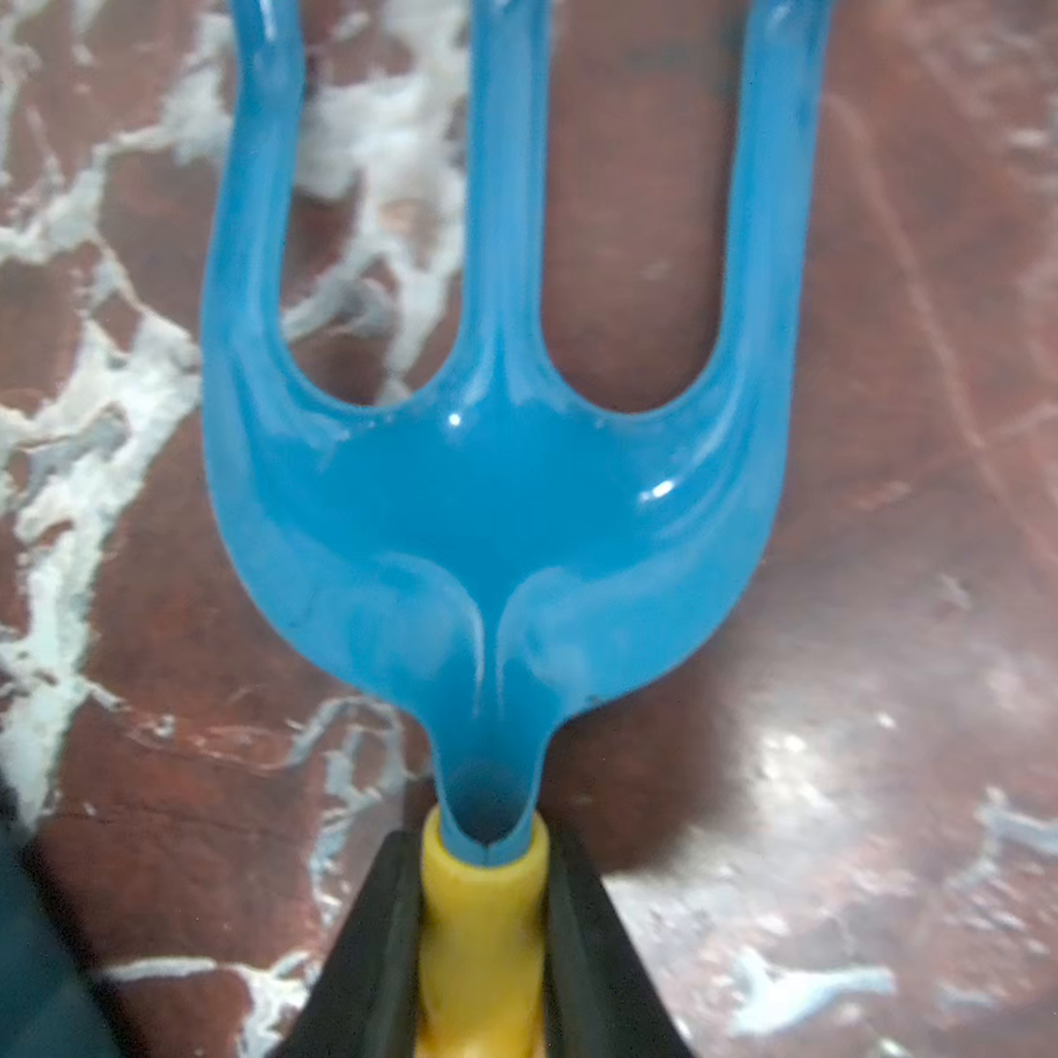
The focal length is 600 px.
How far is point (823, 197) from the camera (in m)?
0.073
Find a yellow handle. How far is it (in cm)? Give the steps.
Location: (506, 1008)
Endpoints: (421, 932), (543, 935)
Apparent span = √((543 - 421)² + (935 - 932)²) = 122 px
Real span ≈ 1.6 cm
Depth = focal length · real span / apparent span = 600 · 1.6 / 122 = 7.9 cm
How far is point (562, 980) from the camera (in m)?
0.068
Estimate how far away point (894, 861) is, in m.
0.088
